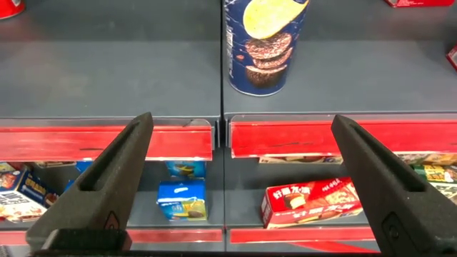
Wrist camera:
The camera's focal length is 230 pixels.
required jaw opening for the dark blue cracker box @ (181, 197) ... 0.096 m.
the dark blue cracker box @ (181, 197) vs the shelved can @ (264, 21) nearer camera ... The shelved can.
